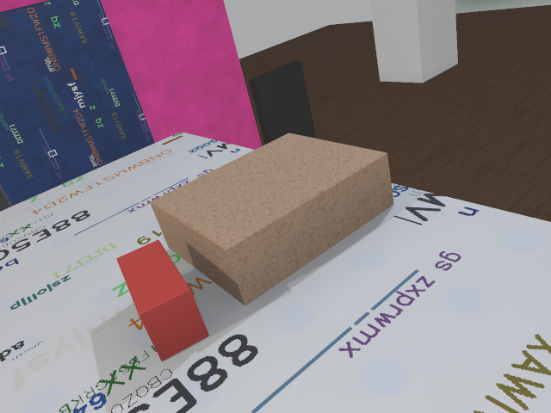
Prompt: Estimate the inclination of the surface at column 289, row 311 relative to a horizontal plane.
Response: 0 deg

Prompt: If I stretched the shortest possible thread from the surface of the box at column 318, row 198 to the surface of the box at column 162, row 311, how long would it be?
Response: 1.4 cm

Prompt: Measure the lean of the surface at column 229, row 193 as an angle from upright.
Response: 90 deg

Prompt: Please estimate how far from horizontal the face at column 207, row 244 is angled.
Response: 89 deg

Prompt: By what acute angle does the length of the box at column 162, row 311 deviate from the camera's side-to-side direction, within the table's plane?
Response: 62 deg

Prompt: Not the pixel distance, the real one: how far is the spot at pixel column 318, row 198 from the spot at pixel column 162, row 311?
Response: 10.2 cm

